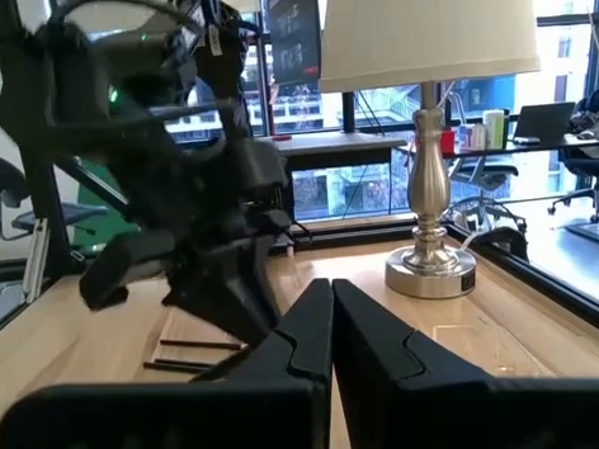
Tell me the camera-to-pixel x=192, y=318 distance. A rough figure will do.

roughly 55 centimeters

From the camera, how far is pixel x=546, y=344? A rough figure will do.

roughly 43 centimeters

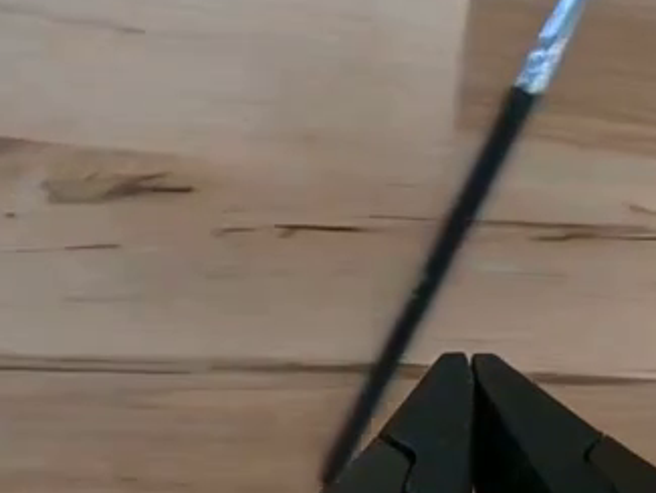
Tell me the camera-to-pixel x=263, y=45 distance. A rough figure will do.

roughly 14 centimeters

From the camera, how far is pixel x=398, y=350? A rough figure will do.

roughly 16 centimeters

